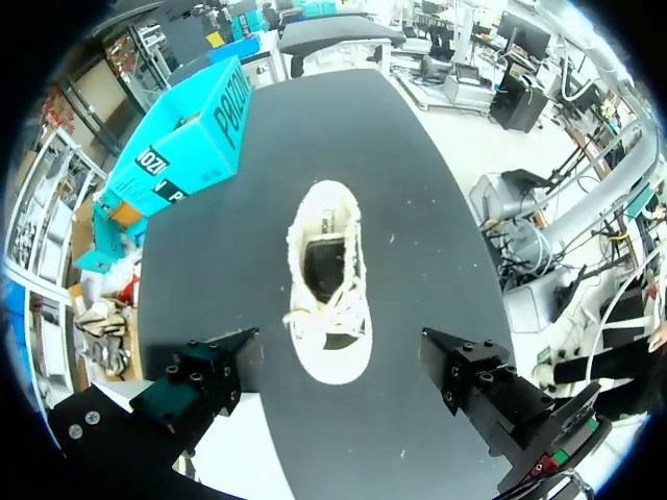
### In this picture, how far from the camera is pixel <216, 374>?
6.3 cm

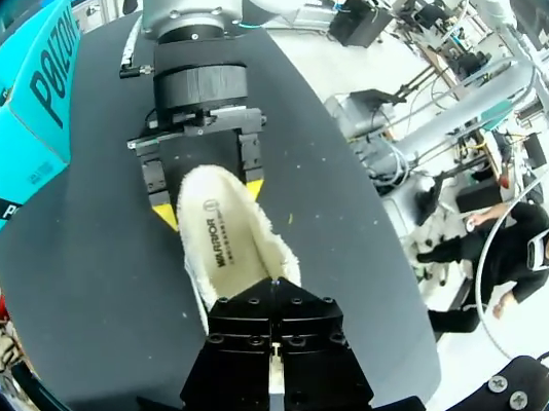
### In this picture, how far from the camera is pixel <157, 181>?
18.4 cm

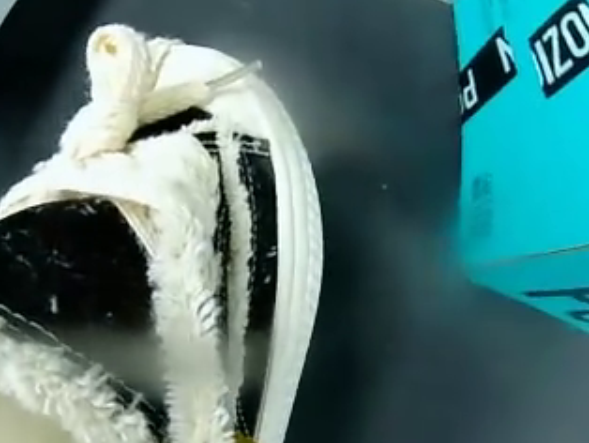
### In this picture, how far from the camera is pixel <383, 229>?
26.7 cm

